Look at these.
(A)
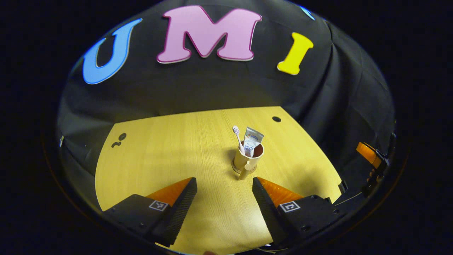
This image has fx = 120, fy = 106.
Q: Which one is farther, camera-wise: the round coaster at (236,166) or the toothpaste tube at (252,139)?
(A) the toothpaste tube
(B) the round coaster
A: B
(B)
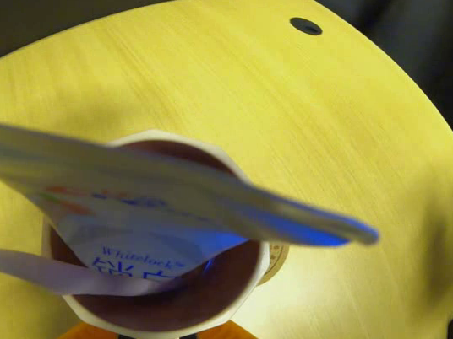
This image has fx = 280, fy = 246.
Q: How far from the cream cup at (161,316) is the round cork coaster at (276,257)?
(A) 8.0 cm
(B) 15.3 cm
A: B
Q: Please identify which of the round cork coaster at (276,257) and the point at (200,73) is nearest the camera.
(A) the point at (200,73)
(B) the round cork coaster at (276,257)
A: B
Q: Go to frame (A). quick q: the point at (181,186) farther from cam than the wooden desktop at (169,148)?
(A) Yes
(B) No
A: B
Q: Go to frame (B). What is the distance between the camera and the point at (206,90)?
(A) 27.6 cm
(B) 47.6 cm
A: A
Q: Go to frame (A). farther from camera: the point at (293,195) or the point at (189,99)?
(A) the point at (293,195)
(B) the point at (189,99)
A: B
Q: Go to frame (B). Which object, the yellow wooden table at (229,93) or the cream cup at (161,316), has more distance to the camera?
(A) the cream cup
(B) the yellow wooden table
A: B
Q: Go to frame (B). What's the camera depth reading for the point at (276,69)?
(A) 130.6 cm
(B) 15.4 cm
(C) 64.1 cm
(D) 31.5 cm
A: D
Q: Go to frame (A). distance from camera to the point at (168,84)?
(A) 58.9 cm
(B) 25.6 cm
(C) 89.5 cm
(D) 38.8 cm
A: D
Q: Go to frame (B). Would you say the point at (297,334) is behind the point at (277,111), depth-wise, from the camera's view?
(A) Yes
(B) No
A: B
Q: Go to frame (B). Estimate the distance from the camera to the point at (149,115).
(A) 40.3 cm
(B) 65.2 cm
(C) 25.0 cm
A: C
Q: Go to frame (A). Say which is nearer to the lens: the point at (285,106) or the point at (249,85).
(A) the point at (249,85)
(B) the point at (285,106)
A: A
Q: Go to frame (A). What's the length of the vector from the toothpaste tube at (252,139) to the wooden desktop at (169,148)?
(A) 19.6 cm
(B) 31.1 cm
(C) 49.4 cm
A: B
